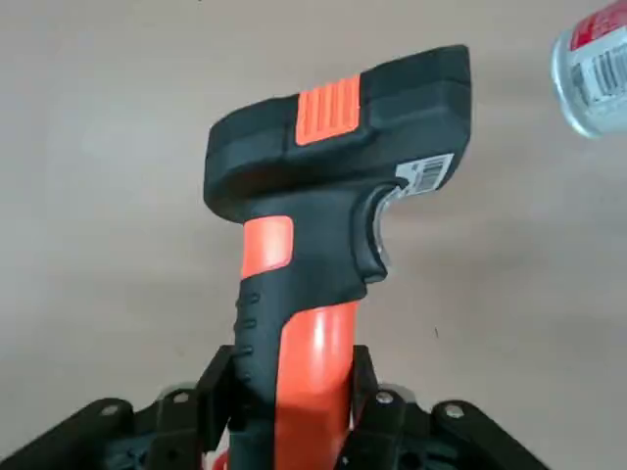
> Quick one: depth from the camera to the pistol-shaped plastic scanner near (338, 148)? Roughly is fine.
11 centimetres
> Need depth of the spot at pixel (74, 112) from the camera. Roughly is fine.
45 centimetres
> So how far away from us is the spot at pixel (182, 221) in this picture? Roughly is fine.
42 centimetres
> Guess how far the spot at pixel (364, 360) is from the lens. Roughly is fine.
13 centimetres
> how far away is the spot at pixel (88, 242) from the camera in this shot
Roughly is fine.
44 centimetres
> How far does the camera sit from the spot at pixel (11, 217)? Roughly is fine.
46 centimetres
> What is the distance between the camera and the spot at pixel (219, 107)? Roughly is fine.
42 centimetres
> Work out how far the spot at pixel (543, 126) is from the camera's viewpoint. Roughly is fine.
37 centimetres
